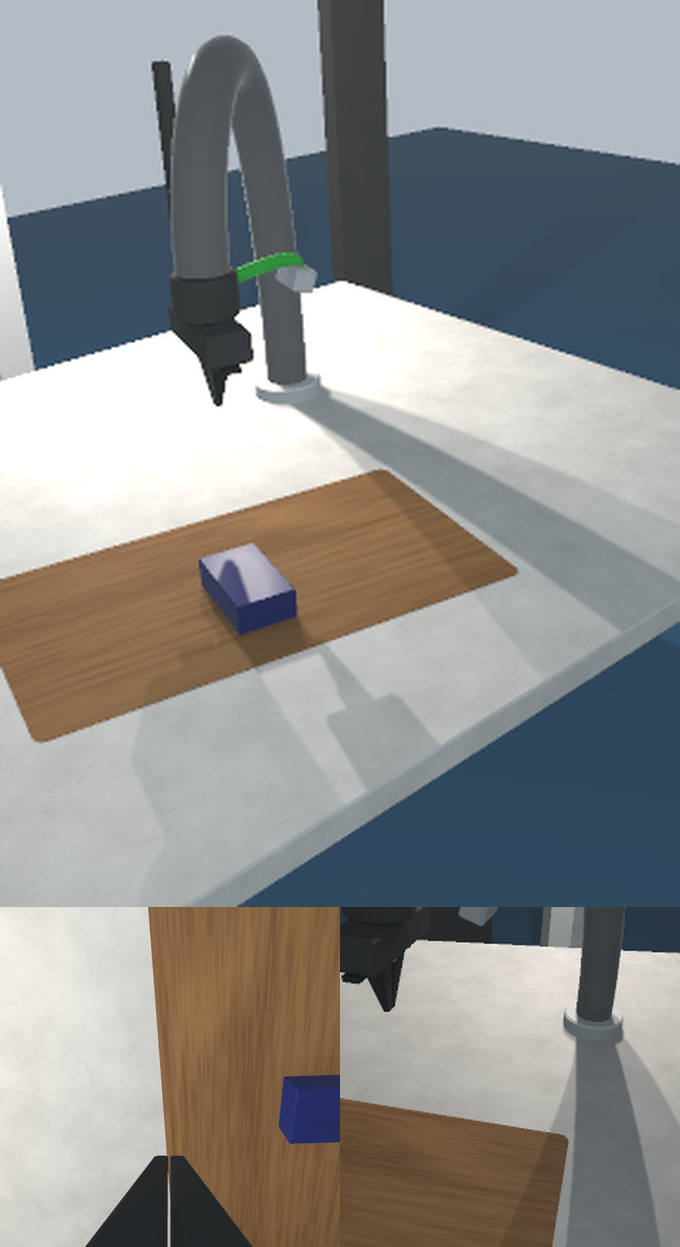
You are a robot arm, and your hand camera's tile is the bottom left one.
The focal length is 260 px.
To line up with the block, the gripper must shift right.
From the look of it, the block is 0.240 m from the camera.
